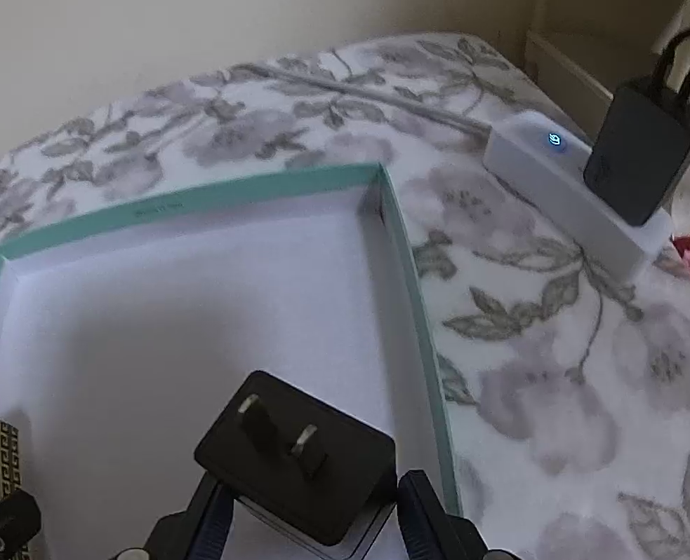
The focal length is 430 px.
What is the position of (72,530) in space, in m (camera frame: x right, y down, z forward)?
(-0.114, 0.100, 0.131)

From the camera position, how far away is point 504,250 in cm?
21.2

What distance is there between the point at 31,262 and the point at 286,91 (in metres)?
0.22

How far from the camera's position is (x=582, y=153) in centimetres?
21.9

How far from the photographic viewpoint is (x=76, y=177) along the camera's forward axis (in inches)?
10.99

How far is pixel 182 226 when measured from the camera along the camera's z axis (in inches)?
8.59

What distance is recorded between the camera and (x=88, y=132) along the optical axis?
0.32 m

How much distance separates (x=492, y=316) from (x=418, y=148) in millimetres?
126

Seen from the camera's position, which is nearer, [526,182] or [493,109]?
[526,182]

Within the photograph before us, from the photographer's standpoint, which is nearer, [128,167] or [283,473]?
[283,473]

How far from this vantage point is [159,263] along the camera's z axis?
0.21 meters

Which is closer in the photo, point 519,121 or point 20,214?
point 519,121

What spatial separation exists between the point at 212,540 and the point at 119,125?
13.66 inches

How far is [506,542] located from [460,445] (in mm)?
43

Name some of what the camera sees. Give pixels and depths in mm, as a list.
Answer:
- black plug adapter (296, 467): 81 mm

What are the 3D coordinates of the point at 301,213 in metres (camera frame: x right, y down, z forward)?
(-0.022, -0.035, 0.222)

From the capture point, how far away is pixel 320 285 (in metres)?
0.20

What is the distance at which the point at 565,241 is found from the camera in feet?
0.71
